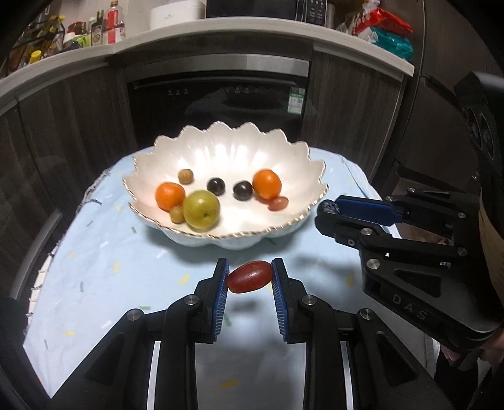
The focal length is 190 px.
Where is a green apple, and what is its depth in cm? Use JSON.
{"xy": [200, 208], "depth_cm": 22.0}
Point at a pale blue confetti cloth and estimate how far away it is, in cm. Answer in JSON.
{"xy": [104, 268], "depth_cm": 19.1}
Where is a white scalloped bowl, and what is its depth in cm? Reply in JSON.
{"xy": [220, 151], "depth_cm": 35.7}
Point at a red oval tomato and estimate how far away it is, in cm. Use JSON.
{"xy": [250, 277], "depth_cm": 11.1}
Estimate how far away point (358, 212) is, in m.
0.137
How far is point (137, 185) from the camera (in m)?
0.234
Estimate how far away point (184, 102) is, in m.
0.511
